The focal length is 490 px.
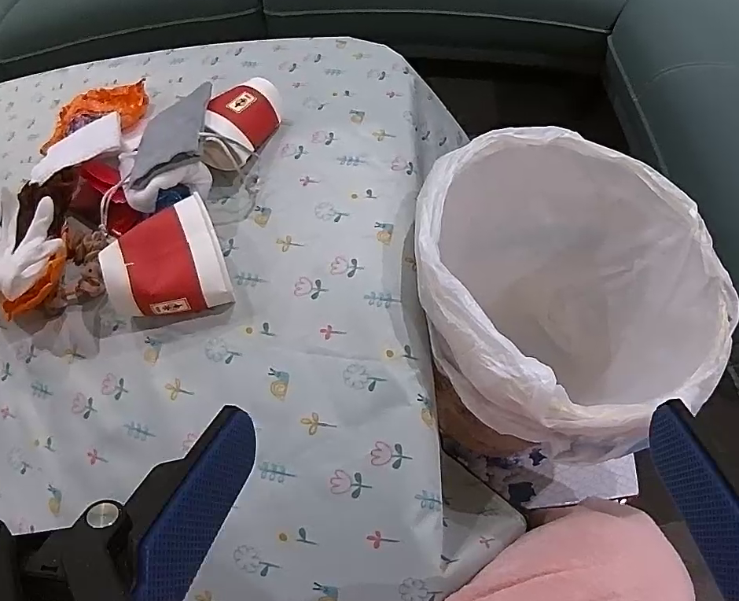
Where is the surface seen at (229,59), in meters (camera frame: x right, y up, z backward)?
(-0.168, 0.267, -0.491)

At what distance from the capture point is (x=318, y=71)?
1.551 ft

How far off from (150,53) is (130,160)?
234 millimetres

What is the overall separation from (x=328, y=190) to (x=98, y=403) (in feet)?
0.80

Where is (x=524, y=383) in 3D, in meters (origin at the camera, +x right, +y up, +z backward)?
(0.087, -0.048, -0.266)

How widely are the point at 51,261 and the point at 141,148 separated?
126mm

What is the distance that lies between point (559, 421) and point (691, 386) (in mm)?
102

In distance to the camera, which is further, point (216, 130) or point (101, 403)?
point (216, 130)

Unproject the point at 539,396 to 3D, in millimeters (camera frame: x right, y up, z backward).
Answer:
(96, -56, -263)

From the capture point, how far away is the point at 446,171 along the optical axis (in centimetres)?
34.6

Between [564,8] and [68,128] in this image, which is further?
[564,8]

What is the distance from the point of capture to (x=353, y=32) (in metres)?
0.83

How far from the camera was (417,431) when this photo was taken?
29.2cm

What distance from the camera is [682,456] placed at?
0.283ft

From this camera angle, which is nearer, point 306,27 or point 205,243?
point 205,243

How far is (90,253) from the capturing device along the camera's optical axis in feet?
1.14

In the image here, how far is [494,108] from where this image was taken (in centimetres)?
108.9

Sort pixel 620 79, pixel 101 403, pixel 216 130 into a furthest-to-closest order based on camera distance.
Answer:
1. pixel 620 79
2. pixel 216 130
3. pixel 101 403

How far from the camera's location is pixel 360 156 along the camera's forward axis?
1.329ft

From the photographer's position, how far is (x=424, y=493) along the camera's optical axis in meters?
0.27

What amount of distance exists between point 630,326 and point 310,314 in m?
0.31

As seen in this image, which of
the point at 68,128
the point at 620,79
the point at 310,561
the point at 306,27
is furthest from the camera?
the point at 306,27

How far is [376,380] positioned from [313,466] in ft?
0.22
